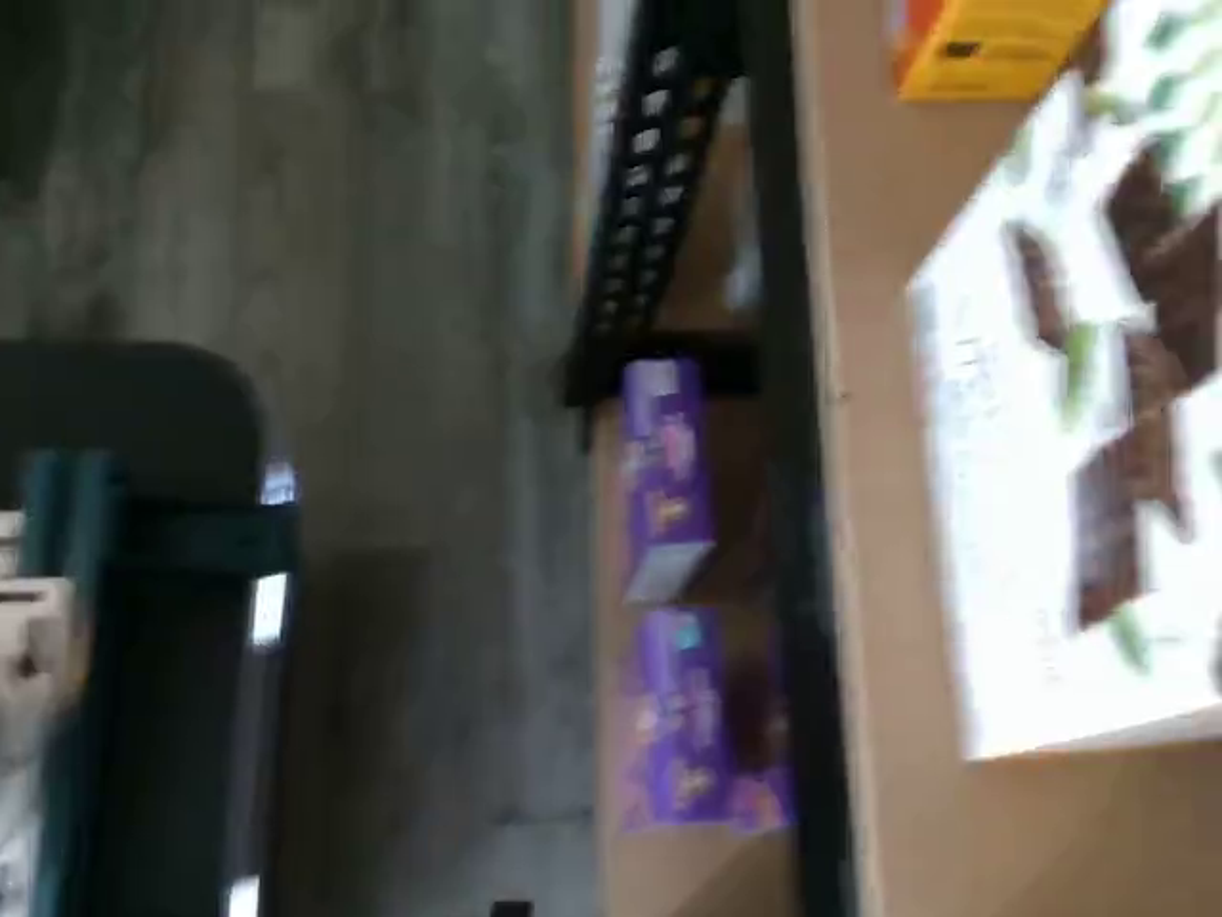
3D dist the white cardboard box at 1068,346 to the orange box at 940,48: 14.3 centimeters.
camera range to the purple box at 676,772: 75.9 centimeters.
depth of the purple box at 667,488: 81.9 centimeters.
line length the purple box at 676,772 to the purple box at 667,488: 19.6 centimeters.
